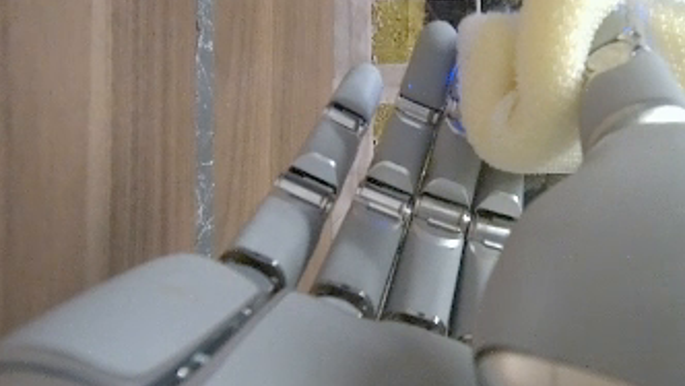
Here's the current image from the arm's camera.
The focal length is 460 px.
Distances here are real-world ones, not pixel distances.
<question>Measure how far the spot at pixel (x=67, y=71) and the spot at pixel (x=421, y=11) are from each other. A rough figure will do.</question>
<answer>I get 41 cm.</answer>
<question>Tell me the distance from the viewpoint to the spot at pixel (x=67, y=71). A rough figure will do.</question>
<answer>Close to 22 cm.</answer>
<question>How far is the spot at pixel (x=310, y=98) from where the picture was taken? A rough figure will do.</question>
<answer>The camera is 49 cm from the spot at pixel (x=310, y=98).</answer>
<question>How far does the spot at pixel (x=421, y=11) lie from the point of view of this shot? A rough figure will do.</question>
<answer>55 cm, roughly.</answer>
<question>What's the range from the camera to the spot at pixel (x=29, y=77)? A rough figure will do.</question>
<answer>Around 20 cm.</answer>
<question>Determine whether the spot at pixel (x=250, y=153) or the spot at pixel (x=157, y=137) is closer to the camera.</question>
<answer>That would be the spot at pixel (x=157, y=137).</answer>
